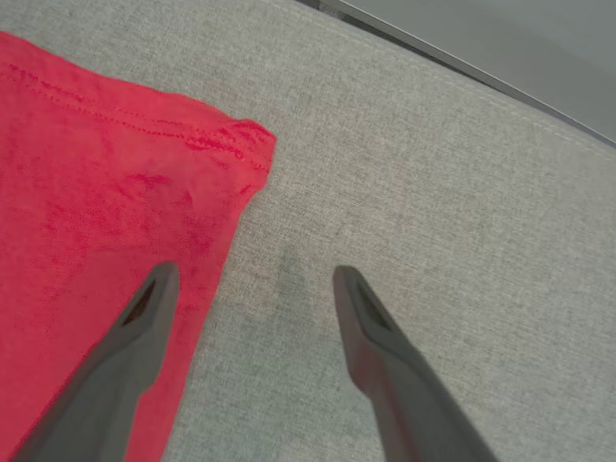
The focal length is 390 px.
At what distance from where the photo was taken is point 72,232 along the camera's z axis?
0.14 meters

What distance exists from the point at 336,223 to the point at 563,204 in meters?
0.12

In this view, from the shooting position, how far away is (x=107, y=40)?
150 mm

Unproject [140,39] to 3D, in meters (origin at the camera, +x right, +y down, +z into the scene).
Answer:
(-0.070, -0.082, 0.155)

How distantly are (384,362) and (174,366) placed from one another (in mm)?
99

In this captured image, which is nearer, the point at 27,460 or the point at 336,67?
the point at 27,460

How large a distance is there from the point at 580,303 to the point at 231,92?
0.19 m

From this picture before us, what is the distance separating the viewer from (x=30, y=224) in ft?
0.44

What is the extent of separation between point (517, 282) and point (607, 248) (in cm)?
5.7

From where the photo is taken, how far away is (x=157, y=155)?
15.1 centimetres

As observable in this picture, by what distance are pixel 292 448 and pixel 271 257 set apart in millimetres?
80

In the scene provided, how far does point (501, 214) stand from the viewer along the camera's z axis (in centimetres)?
19.7

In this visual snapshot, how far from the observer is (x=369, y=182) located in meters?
0.18

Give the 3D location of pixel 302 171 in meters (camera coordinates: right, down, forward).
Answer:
(-0.003, -0.025, 0.169)

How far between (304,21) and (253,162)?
7.1 centimetres

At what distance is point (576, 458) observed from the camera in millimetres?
201

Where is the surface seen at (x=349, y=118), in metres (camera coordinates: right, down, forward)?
(0.018, -0.050, 0.181)

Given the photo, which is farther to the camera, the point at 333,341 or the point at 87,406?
the point at 333,341

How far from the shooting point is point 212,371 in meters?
0.15

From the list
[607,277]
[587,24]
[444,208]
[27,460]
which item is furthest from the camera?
[587,24]

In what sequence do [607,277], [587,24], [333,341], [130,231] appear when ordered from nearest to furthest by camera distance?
1. [130,231]
2. [333,341]
3. [607,277]
4. [587,24]

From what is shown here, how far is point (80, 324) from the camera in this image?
13.6 centimetres

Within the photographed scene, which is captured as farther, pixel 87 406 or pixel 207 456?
pixel 207 456
